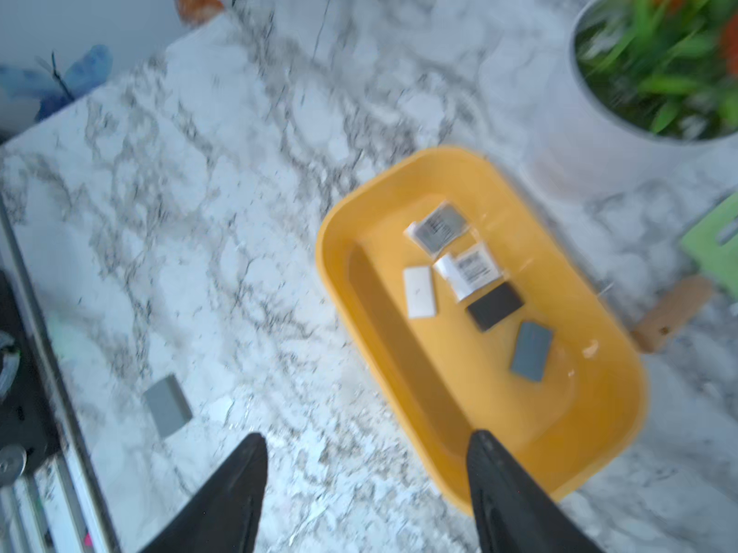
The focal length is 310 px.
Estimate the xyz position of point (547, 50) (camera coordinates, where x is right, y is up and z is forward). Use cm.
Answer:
(20.2, 23.9, 35.8)

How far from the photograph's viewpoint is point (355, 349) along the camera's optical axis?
0.292m

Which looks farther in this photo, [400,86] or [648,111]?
[400,86]

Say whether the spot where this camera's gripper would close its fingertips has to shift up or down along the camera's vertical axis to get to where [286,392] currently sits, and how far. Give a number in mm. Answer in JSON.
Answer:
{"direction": "down", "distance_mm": 50}

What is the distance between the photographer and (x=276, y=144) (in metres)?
0.344

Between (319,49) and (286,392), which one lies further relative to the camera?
(319,49)

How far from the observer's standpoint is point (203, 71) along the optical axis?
0.371 m

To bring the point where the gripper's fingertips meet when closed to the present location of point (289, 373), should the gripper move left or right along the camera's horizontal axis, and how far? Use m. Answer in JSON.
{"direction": "left", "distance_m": 0.072}

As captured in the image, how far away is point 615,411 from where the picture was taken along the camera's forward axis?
22.5 cm

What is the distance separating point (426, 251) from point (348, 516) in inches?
8.93

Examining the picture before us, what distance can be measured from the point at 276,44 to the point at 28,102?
0.347m

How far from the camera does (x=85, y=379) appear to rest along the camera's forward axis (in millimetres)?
295

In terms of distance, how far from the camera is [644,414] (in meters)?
0.206

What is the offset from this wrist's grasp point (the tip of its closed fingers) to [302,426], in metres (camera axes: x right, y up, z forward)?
(-0.058, -0.076, 0.182)

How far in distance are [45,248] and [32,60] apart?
23.8cm

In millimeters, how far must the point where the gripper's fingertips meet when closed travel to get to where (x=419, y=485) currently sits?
209

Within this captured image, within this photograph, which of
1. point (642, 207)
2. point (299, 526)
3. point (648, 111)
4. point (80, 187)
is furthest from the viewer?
point (80, 187)

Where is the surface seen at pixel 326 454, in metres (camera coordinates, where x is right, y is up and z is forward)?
(-0.038, -0.146, 0.272)

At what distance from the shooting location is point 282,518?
262 millimetres

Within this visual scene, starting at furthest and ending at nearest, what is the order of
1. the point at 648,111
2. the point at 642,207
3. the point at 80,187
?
the point at 80,187 → the point at 642,207 → the point at 648,111

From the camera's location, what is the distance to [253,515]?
0.083 m

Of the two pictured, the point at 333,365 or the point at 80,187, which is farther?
the point at 80,187

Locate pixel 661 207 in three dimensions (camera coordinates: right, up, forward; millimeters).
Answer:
(284, 63, 311)

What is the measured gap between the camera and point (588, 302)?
0.761 ft

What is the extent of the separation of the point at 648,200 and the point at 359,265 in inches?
11.42

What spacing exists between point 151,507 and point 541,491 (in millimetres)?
336

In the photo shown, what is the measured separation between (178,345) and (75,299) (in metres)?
0.128
